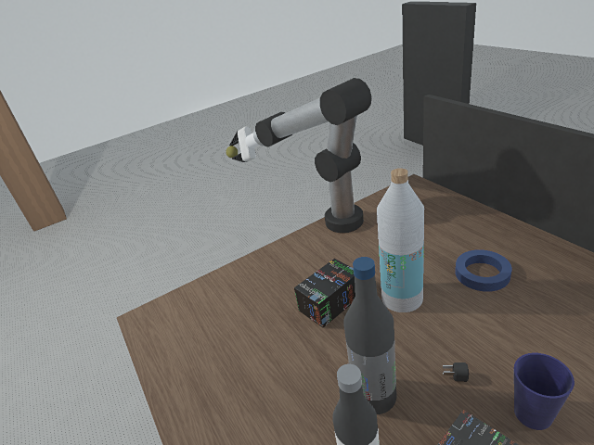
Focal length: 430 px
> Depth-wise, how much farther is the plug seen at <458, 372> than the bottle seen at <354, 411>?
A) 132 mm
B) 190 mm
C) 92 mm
B)
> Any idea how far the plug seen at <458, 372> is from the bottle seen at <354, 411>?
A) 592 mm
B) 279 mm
B)
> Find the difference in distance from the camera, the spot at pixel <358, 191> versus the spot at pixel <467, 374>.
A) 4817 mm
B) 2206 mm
B)
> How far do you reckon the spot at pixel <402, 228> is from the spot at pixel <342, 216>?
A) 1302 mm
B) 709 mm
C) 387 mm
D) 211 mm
C)
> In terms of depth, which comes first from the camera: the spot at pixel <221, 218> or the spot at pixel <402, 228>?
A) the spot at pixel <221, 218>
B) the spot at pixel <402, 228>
B)
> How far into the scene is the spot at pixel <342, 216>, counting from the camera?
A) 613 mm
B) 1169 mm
B)
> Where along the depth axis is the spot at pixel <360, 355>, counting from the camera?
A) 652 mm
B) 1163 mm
A)
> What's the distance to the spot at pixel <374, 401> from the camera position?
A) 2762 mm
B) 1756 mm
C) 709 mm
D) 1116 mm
C)
